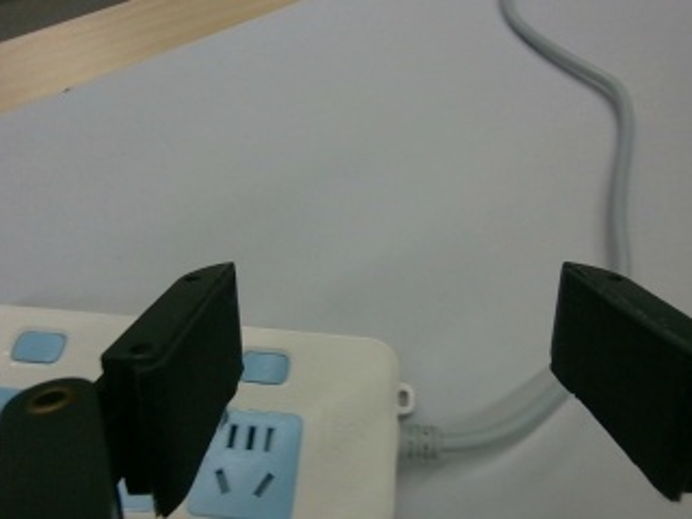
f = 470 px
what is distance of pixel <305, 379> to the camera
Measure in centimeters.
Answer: 17.3cm
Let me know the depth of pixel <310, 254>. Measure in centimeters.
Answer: 23.4cm
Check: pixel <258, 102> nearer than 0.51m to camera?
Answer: yes
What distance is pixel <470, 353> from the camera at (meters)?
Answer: 0.210m
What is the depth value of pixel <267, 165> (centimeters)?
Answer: 26.1cm
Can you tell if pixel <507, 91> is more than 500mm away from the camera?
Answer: no
